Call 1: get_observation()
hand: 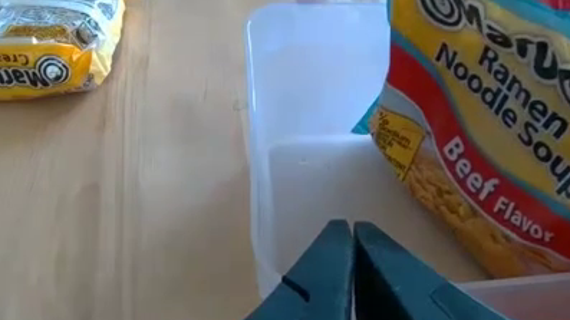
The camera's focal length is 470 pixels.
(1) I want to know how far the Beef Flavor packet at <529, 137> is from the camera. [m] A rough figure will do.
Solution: The depth is 0.14 m.
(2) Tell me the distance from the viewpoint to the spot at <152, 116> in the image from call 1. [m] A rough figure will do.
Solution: I'd say 0.24 m.
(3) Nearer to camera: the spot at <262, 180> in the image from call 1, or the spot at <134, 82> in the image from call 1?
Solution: The nearer one is the spot at <262, 180> in the image from call 1.
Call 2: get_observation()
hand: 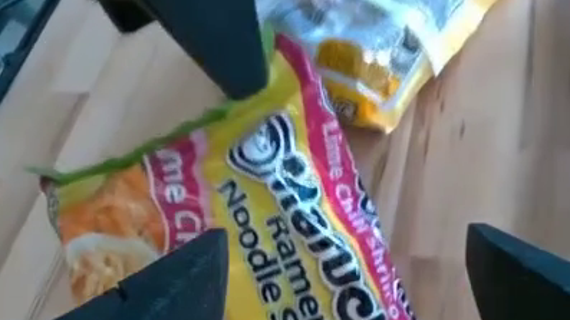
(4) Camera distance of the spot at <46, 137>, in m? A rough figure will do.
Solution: Its depth is about 0.31 m.
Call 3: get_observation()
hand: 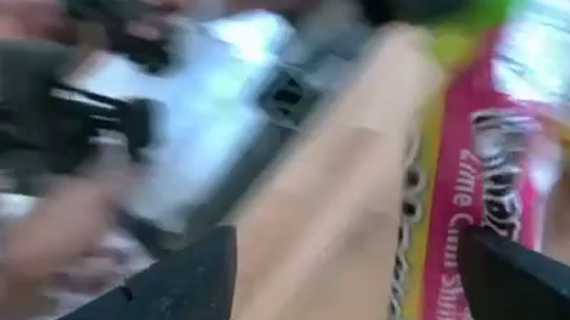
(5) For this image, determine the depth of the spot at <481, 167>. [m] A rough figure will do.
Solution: 0.10 m or so.
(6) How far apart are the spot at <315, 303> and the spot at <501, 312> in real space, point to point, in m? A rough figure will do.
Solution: Around 0.19 m.
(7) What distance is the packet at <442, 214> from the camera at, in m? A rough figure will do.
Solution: I'd estimate 0.10 m.
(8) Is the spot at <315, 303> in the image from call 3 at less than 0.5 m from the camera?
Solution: Yes
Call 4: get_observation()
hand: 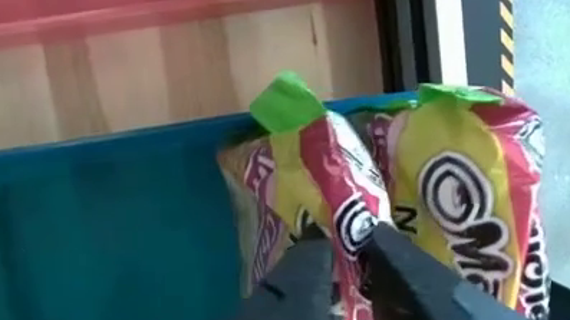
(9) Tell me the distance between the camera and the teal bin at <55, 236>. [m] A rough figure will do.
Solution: About 0.19 m.
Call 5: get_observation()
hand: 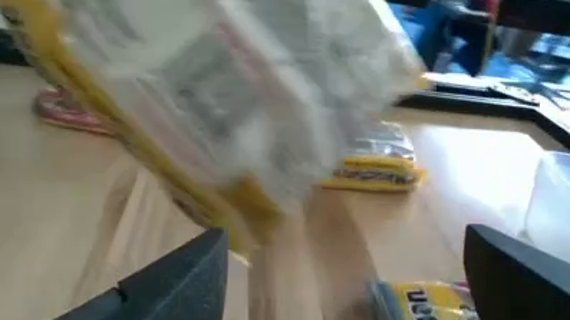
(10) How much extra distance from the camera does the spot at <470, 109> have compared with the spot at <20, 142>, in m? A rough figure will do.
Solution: Roughly 0.24 m farther from the camera.
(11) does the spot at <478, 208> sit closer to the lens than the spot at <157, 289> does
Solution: No
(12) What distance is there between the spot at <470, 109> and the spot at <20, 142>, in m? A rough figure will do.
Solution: Best guess: 0.54 m.
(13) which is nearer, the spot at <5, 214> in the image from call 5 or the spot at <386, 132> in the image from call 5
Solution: That's the spot at <5, 214> in the image from call 5.
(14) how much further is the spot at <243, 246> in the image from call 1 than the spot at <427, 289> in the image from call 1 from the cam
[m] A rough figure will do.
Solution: The gap is 0.12 m.
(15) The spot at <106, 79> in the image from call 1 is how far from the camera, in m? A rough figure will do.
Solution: The camera is 0.25 m from the spot at <106, 79> in the image from call 1.
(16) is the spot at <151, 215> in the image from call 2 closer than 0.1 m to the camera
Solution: No
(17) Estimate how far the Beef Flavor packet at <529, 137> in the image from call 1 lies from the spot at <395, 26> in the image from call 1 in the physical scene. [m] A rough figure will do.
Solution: It comes to 0.06 m.
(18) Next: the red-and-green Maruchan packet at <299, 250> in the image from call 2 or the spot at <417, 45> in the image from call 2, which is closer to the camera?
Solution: The red-and-green Maruchan packet at <299, 250> in the image from call 2 is the nearer one.
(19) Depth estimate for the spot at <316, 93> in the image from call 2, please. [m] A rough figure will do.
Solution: 0.14 m or so.
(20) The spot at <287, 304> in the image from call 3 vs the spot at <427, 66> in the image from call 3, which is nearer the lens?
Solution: Going with the spot at <287, 304> in the image from call 3.
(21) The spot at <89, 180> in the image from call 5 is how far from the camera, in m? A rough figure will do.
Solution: Somewhere near 0.37 m.
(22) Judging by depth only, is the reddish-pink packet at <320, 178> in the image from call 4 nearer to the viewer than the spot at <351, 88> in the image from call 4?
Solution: Yes
